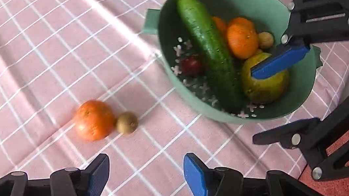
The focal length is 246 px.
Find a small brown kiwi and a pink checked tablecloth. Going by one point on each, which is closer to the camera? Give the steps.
Small brown kiwi: pixel (126, 122), depth ~ 26.8 cm
Pink checked tablecloth: pixel (29, 40), depth ~ 33.9 cm
Compare the depths: 26.8 < 33.9
Answer: small brown kiwi
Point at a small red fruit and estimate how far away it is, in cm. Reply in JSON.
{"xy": [192, 64], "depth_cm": 29.8}
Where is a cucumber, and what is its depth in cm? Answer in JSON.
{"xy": [207, 49], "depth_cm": 26.9}
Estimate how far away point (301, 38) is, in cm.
14.6
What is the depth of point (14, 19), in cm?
35.6
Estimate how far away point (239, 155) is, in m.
0.280
